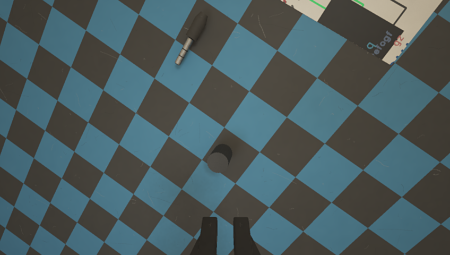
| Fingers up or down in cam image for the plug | up |
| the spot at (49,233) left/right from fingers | 261 mm left |
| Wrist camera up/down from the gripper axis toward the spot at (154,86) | up |
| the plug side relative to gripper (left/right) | left |
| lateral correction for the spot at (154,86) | left |
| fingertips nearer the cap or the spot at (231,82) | the cap |
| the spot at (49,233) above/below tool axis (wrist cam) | 154 mm down |
